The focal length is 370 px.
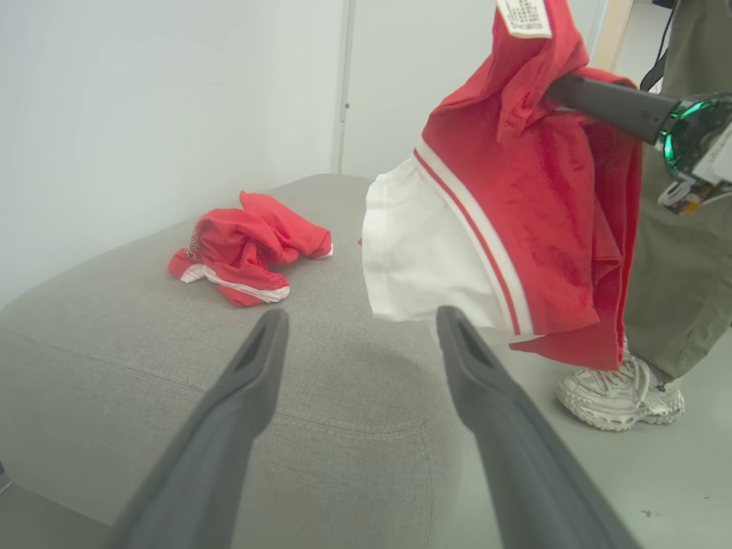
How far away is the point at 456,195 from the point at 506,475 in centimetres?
21.7

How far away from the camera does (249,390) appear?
7.9cm

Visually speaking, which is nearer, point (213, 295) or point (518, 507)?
point (518, 507)

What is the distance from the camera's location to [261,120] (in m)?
1.092

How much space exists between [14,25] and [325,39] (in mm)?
1041

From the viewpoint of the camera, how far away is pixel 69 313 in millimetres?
392

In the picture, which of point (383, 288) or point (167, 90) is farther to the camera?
point (167, 90)

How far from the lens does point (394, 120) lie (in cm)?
153.6

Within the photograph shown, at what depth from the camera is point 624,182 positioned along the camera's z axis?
0.758ft

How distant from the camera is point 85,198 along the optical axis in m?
0.635

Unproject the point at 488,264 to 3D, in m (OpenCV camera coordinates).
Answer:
(0.081, -0.007, 0.246)

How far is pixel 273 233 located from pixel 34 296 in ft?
0.948

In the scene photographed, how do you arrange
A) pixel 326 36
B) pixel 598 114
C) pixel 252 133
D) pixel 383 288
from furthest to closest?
pixel 326 36, pixel 252 133, pixel 383 288, pixel 598 114

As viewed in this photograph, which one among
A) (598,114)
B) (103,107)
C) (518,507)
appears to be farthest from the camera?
(103,107)

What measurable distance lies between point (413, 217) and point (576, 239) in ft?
0.363

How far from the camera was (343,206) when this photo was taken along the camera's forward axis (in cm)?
77.7

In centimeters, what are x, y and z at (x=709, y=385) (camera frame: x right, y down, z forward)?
(90.8, 29.2, 92.3)

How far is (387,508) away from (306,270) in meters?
0.294

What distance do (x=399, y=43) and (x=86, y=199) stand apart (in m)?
1.241

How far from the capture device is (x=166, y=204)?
0.825 m

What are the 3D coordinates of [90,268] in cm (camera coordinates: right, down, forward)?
(-36.0, -0.9, 48.1)

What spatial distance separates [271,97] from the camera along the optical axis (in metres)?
1.099

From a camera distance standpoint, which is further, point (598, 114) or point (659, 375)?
point (659, 375)
